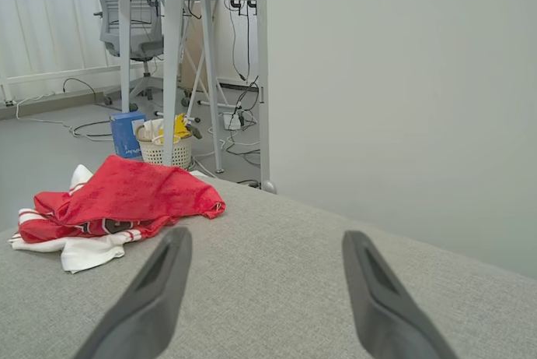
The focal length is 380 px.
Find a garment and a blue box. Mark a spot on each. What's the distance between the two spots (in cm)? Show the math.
Garment: pixel (120, 203), depth ≈ 39.0 cm
Blue box: pixel (124, 121), depth ≈ 177.4 cm
Offset across the image ≈ 60.2 cm
Depth offset = 177.4 − 39.0 = 138.4 cm
Distance = √(offset across the image² + depth offset²) = √(60.2² + 138.4²) = 150.9 cm
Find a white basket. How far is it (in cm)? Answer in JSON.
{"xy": [151, 149], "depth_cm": 161.2}
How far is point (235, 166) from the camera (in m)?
1.709
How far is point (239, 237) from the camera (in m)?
0.423
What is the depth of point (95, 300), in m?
0.337
